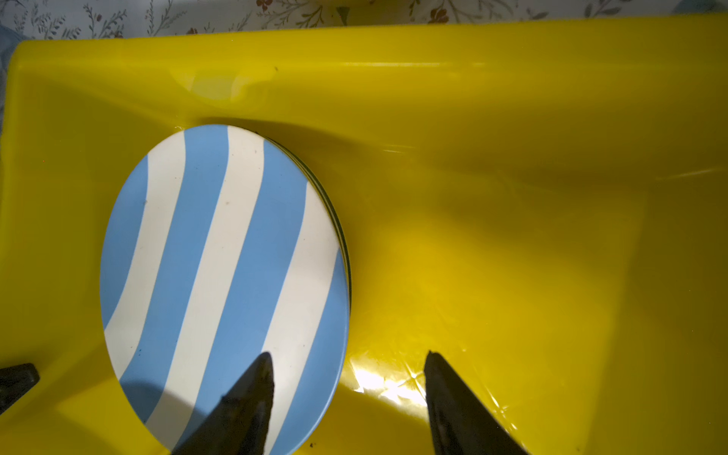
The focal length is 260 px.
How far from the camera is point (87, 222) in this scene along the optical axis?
0.610ft

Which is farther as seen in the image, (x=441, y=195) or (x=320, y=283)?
(x=441, y=195)

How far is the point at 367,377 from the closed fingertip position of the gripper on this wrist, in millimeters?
97

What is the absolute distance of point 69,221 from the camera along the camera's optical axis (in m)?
0.178

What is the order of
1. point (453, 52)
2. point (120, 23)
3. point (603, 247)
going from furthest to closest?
point (120, 23), point (603, 247), point (453, 52)

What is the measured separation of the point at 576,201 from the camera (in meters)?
0.133

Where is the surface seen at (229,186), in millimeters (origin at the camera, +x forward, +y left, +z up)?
(157, 74, 20)

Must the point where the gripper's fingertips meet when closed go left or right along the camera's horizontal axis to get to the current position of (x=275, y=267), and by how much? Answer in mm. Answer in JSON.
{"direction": "left", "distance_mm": 42}

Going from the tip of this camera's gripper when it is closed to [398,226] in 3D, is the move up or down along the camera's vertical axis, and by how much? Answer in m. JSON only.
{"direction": "up", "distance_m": 0.047}

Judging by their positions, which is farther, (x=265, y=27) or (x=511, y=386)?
(x=265, y=27)

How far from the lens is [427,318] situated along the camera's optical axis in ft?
0.530

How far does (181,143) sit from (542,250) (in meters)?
0.224

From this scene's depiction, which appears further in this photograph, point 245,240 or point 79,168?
point 79,168

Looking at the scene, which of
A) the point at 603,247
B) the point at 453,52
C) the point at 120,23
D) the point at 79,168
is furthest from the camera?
the point at 120,23

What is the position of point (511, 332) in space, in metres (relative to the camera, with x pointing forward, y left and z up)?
(0.145, -0.092, -0.059)

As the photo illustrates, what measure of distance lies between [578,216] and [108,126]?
30.3cm

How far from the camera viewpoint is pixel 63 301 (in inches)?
7.15

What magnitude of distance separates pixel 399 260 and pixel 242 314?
0.103 m

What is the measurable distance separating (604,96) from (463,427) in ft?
0.307

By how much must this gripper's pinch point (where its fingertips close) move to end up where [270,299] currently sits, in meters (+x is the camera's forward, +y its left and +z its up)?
(0.054, 0.046, 0.008)

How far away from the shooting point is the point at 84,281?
19.1 cm

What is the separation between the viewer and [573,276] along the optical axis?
0.441 ft

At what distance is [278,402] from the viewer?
3.26 inches

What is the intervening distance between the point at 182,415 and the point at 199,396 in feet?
0.048

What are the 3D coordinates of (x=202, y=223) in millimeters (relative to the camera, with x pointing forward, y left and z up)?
(166, 96, -1)

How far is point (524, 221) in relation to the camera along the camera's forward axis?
0.141 m

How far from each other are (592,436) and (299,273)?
0.162 meters
